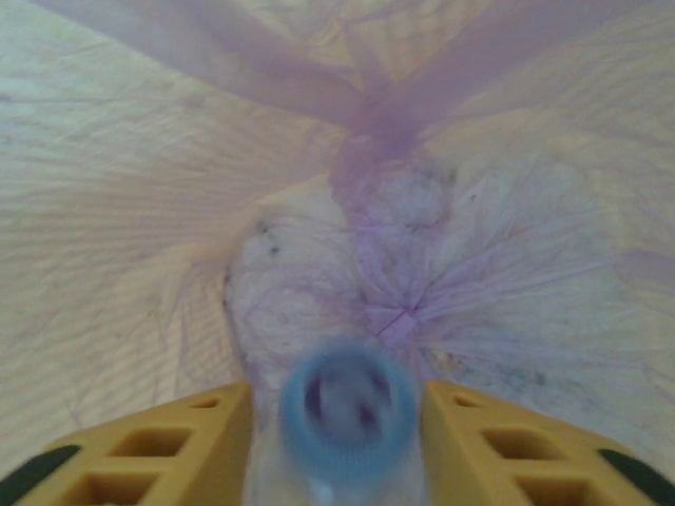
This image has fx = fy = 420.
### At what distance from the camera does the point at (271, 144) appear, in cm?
The distance from the camera to the point at (271, 144) is 21.8 centimetres.

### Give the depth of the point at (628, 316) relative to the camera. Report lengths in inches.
From the viewpoint of this photo, the point at (628, 316) is 7.2 inches away.

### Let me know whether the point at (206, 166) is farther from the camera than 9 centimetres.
yes

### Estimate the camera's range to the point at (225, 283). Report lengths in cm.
In camera coordinates, the point at (225, 283) has a depth of 23.5 centimetres.

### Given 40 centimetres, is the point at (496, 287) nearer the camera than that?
yes

